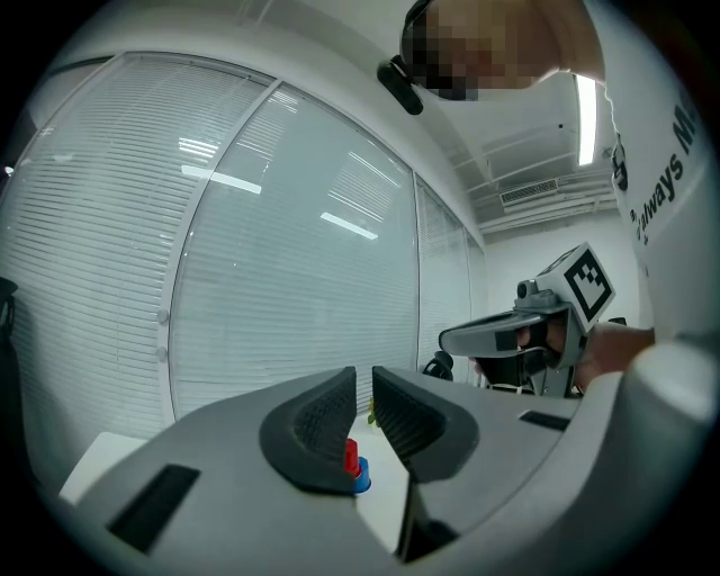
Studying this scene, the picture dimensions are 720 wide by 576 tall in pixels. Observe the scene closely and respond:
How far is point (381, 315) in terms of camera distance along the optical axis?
0.76 meters

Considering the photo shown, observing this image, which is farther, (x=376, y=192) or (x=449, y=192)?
(x=449, y=192)

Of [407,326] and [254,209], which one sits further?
[407,326]

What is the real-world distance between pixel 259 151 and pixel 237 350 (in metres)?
0.68

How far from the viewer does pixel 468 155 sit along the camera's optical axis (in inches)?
67.44

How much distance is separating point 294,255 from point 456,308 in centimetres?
128.9

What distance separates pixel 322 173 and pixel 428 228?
31.73 inches

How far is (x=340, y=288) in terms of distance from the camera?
63.5 centimetres

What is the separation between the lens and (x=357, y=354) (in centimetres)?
65.1

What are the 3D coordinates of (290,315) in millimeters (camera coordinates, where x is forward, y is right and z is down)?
(508, -225, 95)

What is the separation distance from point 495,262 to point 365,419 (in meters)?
2.95

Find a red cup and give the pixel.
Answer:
(349,458)

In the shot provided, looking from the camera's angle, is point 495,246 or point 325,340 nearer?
point 325,340

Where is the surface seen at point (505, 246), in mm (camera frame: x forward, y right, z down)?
(2262, 2368, -638)

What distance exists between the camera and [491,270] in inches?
93.27

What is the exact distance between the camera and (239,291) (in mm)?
418

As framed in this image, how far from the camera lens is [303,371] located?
20.00 inches

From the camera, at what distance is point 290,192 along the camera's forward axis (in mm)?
545
